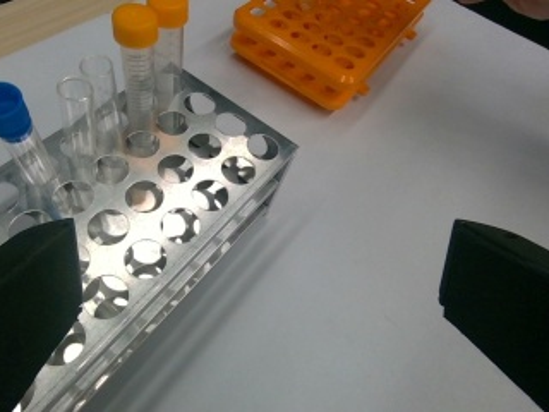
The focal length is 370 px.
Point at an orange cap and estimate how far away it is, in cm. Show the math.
Location: (144, 23)
Edge pixels: (114, 25), (156, 25)
Span in the image = 156 − 114 = 42 px
Real span ≈ 1.9 cm
Distance = focal length × real span / span in the image = 370 × 1.9 / 42 = 16.7 cm
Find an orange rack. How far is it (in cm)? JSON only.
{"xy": [318, 42], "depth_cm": 32.1}
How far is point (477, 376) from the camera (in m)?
0.241
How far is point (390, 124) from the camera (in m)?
0.353
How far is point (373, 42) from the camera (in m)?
0.338
